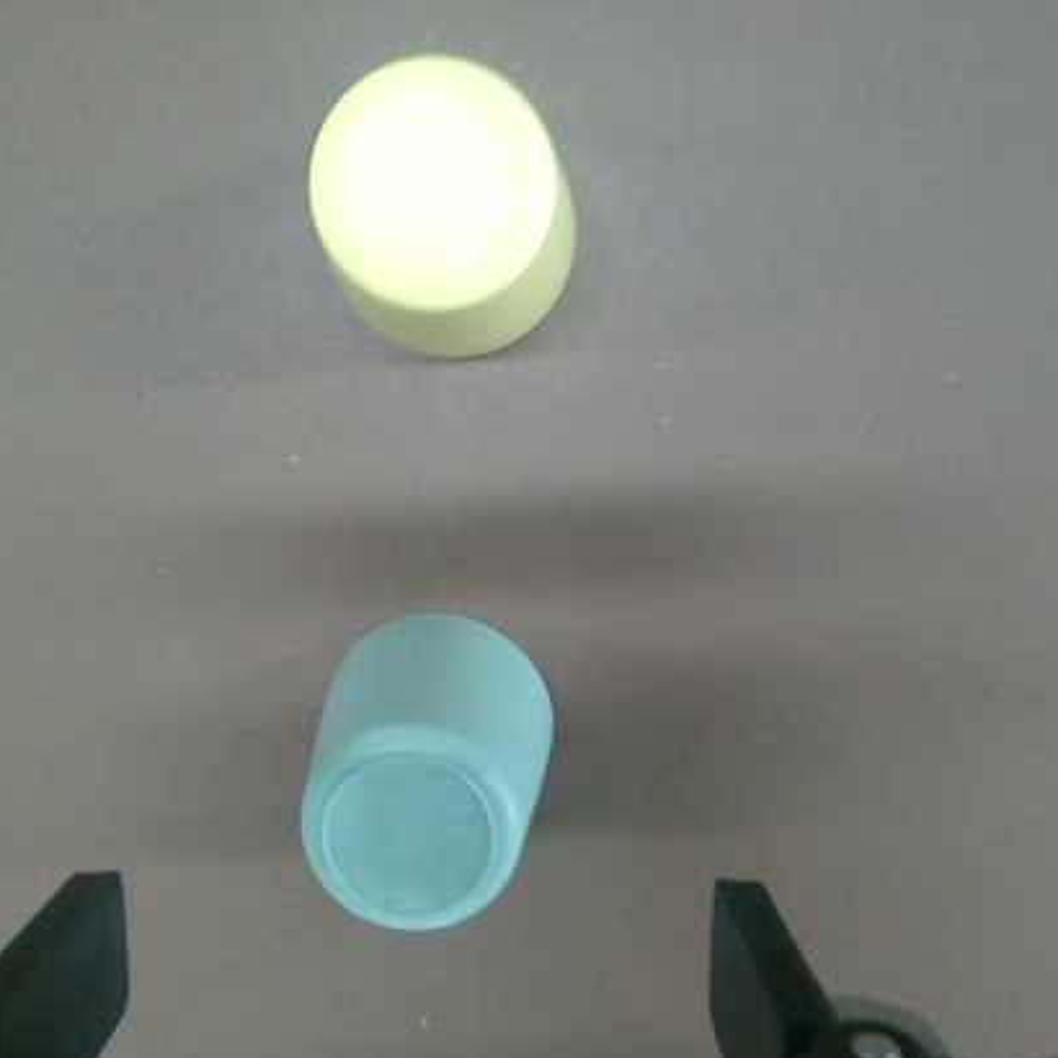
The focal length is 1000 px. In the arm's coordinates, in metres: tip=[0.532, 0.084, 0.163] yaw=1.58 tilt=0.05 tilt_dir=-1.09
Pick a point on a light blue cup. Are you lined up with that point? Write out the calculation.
Light blue cup: at (432, 741)
Where the gripper would land: (464, 723)
Gap right in the picture ~ -0.007 m
Gap up in the picture ~ -0.001 m
Picture right, in the arm's axes = (cos(yaw), sin(yaw)) = (cos(1.58), sin(1.58)) = (-0.009, 1.000)
Picture up, in the arm's axes = (-sin(yaw), cos(yaw)) = (-1.000, -0.009)
Move = gap right * picture right + gap up * picture up = -0.007 * (-0.009, 1.000) + (-0.001) * (-1.000, -0.009) = (0.001, -0.007) m
Target = tip + move = (0.532, 0.084) + (0.001, -0.007) = (0.533, 0.077) m
Length of the move = sqrt(0.001**2 + (-0.007)**2) = 0.007 m
Lined up (within 0.02 m)? 0.007 < 0.02, so yes
